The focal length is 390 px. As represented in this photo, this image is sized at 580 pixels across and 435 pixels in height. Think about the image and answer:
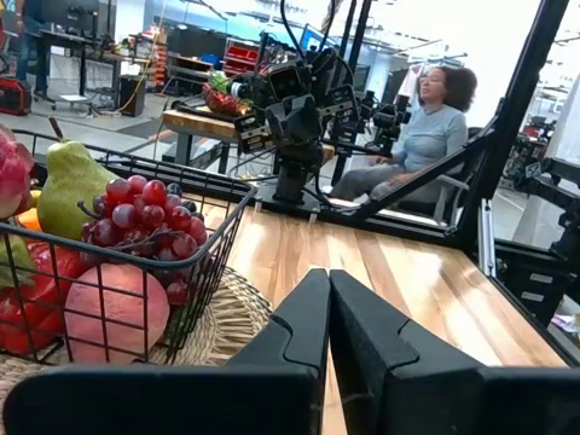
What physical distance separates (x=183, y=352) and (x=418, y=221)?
1.977ft

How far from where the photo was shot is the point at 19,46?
448.3 centimetres

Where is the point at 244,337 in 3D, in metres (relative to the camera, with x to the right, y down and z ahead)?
(-0.044, 0.116, 0.377)

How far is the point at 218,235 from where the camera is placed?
295 mm

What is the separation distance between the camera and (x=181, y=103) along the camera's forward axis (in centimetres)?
196.7

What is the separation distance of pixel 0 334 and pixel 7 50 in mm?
5504

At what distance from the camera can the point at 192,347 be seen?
35.2 centimetres

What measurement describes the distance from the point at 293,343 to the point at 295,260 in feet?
1.671

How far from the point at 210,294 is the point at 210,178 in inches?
17.69

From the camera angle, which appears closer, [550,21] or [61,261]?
[61,261]

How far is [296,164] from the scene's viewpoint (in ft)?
2.414

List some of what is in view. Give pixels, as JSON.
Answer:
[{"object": "seated person", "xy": [427, 121]}]

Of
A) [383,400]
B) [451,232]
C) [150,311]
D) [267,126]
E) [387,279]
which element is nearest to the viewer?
[383,400]

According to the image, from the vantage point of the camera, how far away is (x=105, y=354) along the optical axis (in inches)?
11.51

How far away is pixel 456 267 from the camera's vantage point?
0.678 m

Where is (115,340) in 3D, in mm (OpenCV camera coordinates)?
(-128, 90, 287)

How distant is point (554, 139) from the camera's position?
2.960 metres

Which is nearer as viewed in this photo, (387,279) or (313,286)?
(313,286)
